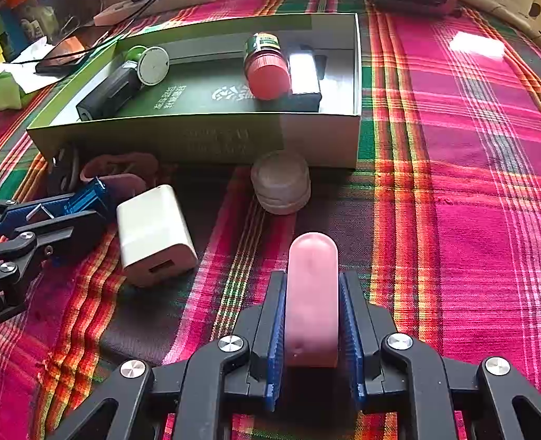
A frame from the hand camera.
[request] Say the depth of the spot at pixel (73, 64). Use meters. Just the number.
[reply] 0.344
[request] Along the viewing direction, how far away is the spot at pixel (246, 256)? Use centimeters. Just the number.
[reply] 14.6
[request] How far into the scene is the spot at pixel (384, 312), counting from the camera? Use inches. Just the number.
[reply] 3.6
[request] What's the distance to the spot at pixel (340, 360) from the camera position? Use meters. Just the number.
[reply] 0.112
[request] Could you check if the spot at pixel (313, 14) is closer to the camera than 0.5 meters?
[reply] Yes.
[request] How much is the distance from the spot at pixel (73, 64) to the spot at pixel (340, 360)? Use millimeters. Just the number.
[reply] 460
